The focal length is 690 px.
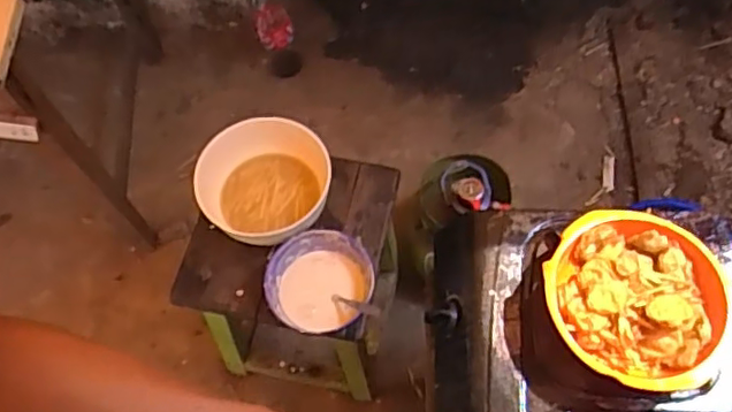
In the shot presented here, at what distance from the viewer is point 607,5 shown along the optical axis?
1.766 m

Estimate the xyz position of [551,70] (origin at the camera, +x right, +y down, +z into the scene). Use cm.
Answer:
(48.2, -35.1, 177.1)

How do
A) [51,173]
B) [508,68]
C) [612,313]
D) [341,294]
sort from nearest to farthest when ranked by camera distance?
[612,313], [341,294], [51,173], [508,68]

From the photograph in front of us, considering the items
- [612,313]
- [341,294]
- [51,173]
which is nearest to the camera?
[612,313]

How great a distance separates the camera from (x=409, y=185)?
66.86 inches

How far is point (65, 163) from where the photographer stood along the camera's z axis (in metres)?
1.600

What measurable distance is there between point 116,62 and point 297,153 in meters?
0.832

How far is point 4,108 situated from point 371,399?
0.865 meters

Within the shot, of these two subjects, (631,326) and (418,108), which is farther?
(418,108)

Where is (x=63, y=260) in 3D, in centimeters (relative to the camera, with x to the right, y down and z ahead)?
(-68.2, 12.3, 155.2)

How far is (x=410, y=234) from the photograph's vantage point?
1416 mm

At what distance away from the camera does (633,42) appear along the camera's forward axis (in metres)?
1.768

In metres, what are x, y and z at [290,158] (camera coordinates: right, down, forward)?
(-0.117, -0.075, 1.069)

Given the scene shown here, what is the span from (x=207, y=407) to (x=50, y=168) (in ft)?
4.370

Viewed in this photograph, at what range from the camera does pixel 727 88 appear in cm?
168.4

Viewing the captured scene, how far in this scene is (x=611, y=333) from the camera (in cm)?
76.8

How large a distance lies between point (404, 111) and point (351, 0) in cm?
32.3

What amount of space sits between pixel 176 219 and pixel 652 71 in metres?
1.233

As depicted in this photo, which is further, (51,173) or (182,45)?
(182,45)

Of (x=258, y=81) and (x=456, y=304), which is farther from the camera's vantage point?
(x=258, y=81)

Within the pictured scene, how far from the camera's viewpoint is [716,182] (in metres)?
1.571

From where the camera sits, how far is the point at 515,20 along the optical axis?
5.788ft

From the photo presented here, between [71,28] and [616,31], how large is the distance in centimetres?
142.1
